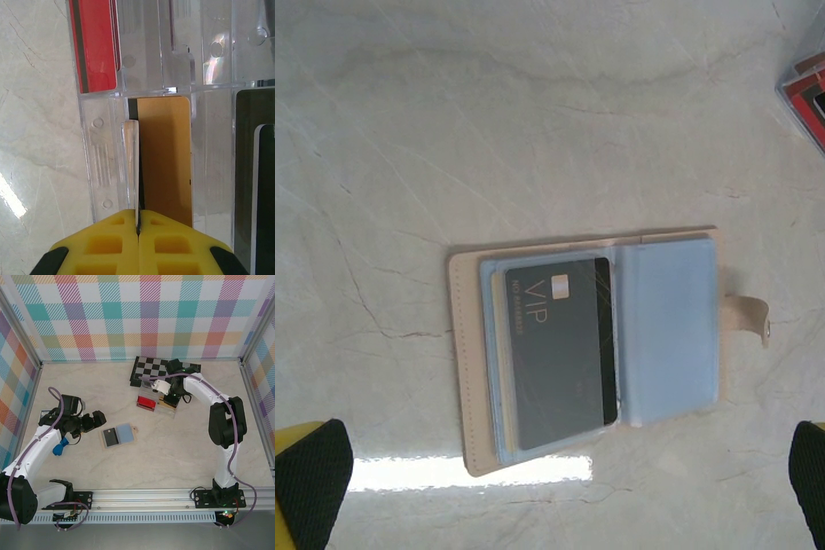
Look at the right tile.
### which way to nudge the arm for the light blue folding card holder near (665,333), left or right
Hmm, right.

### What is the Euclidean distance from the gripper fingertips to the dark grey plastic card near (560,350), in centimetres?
Distance is 12.1 centimetres.

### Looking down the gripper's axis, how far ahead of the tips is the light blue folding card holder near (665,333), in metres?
Still 0.135 metres.

